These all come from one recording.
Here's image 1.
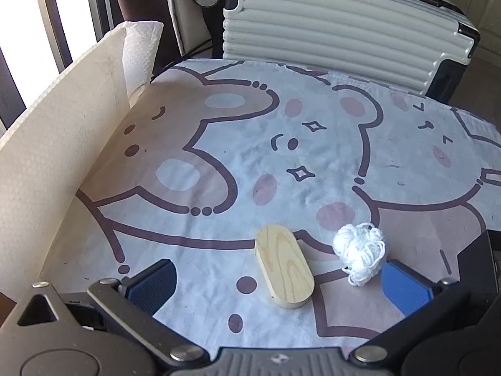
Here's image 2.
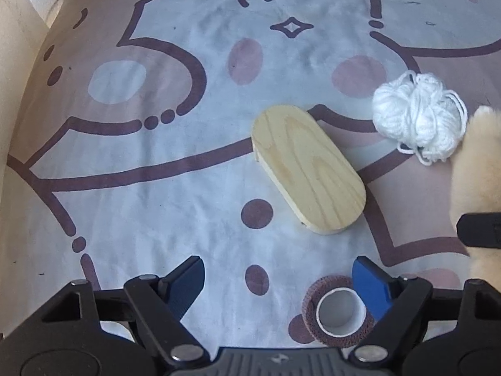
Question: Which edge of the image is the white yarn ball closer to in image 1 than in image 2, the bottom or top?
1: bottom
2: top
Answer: 1

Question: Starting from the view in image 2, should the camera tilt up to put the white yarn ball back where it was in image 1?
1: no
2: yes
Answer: 2

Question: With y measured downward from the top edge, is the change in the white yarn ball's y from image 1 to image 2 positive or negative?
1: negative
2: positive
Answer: 1

